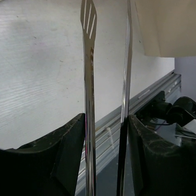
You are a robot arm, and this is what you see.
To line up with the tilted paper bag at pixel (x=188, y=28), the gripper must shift right.
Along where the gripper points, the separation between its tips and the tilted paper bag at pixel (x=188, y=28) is 24.6 cm.
